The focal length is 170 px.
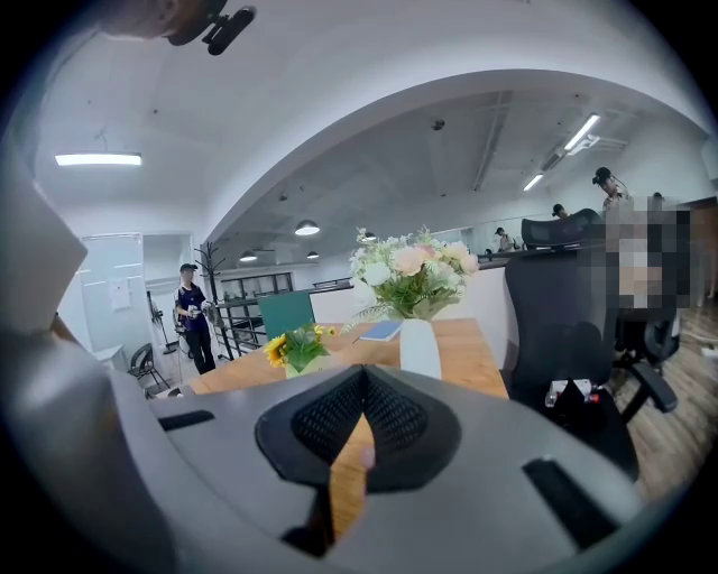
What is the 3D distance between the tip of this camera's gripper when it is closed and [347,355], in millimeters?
527

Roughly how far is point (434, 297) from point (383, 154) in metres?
3.84

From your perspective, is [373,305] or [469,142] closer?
[373,305]

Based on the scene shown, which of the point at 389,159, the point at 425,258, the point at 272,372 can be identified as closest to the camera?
the point at 425,258

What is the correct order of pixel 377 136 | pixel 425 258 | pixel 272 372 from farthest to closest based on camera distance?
pixel 377 136 → pixel 272 372 → pixel 425 258

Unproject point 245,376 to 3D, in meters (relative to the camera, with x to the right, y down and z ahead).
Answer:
(-0.437, 0.346, 0.505)

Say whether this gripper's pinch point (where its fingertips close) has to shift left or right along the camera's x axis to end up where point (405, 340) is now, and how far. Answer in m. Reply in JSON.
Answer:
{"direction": "right", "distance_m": 0.082}

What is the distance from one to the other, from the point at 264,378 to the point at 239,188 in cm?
209.6

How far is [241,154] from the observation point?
1.54m

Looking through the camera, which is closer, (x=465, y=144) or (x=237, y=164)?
(x=237, y=164)

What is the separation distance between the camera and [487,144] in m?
2.52

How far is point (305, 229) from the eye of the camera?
10.620ft

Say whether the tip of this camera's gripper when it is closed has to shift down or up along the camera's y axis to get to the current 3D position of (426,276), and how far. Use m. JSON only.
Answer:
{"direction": "up", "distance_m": 0.062}

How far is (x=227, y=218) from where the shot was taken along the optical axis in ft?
6.10

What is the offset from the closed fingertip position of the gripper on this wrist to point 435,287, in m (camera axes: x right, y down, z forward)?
(0.116, -0.046, 0.136)

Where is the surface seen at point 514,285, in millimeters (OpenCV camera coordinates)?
(612, 10, 552)

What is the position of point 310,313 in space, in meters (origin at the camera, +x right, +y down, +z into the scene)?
(-0.375, 0.217, 1.158)

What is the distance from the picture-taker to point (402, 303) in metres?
0.26

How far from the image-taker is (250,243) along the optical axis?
495.4 centimetres

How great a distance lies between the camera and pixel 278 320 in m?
1.32

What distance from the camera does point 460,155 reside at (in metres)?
3.07

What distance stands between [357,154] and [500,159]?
3.59 meters

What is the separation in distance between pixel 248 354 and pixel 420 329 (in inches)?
32.98

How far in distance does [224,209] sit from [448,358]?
9.071ft

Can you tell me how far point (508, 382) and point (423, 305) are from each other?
1.569 ft

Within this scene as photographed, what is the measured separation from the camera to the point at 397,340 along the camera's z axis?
63.9cm

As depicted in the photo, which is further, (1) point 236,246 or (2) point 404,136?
(1) point 236,246
